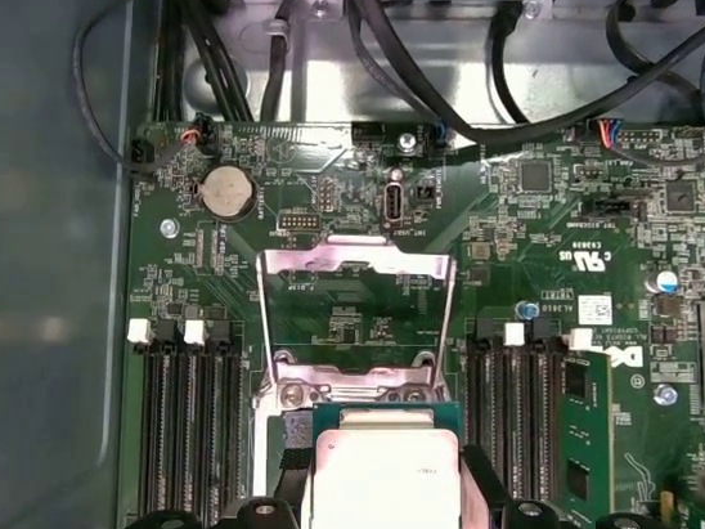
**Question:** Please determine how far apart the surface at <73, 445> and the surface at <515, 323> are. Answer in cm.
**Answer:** approximately 15.7 centimetres

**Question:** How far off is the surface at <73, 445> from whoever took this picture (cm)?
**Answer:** approximately 17.2 centimetres

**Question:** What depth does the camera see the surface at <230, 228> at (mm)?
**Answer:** approximately 204 millimetres

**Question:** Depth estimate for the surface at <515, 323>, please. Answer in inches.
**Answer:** approximately 7.1 inches

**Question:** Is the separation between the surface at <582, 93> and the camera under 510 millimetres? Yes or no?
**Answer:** yes

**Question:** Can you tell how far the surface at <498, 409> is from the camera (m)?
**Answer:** approximately 0.193 metres

